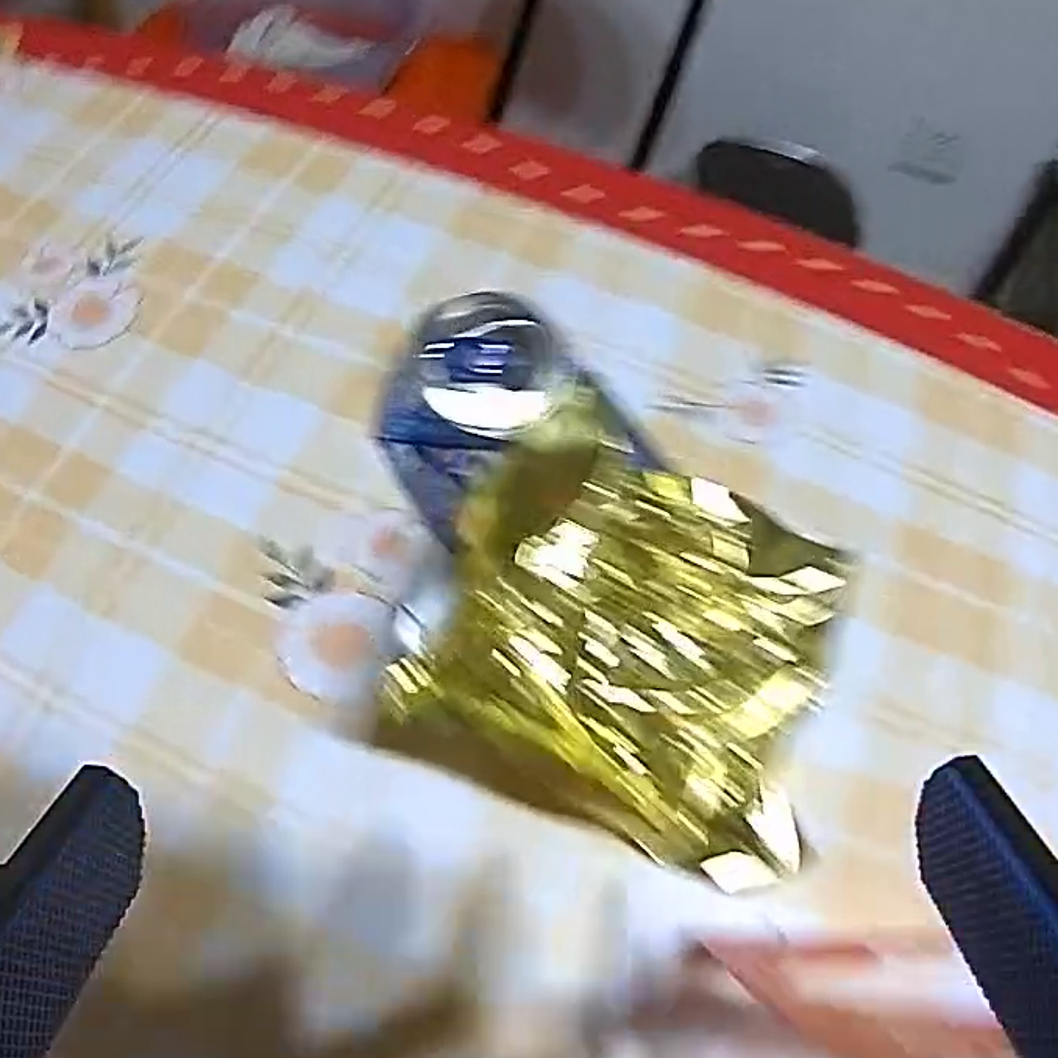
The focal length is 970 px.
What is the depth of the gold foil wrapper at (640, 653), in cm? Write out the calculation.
Real span ~ 10.9 cm
Edge pixels: (573, 817), (712, 483)
Span in the image = sqrt((712 - 573)**2 + (817 - 483)**2) = 362 px
Depth = focal length * real span / span in the image = 970 * 10.9 / 362 = 29.2 cm
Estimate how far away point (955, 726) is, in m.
0.30
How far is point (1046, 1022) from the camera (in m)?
0.07
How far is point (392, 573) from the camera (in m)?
0.31
